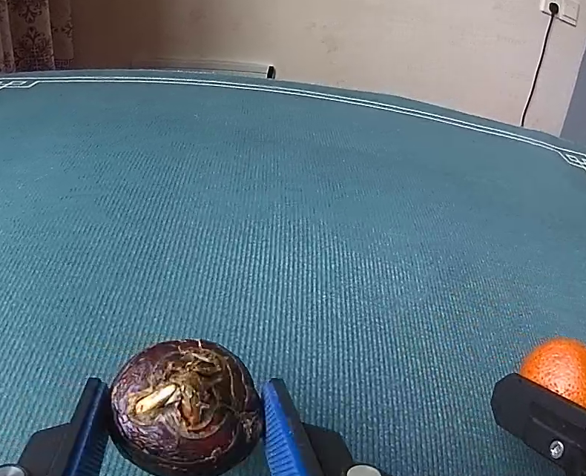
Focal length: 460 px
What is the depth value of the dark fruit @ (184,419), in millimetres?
Approx. 100 millimetres
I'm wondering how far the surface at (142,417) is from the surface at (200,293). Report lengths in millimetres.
Approx. 99 millimetres
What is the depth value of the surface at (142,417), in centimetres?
Approx. 9.8 centimetres
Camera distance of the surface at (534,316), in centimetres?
Approx. 23.1 centimetres
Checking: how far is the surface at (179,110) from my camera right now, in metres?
Approx. 0.344 metres
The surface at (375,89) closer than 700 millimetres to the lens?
No
